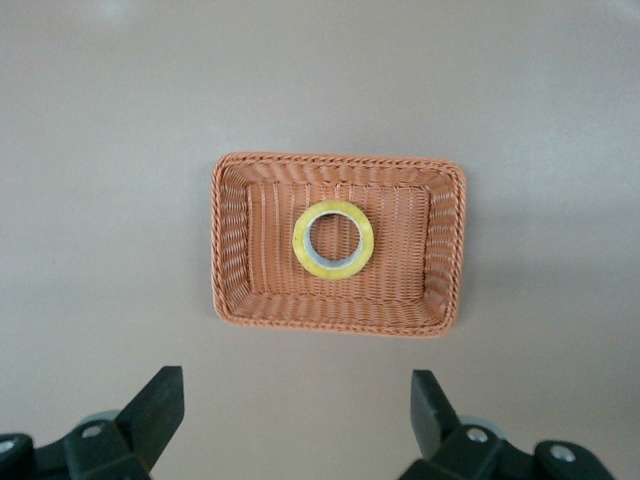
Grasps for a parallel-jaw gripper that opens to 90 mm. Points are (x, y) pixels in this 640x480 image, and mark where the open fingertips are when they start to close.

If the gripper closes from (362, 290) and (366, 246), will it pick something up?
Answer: No

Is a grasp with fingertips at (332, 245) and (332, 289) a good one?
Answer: Yes

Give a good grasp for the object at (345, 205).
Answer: [[291, 221], [318, 232]]

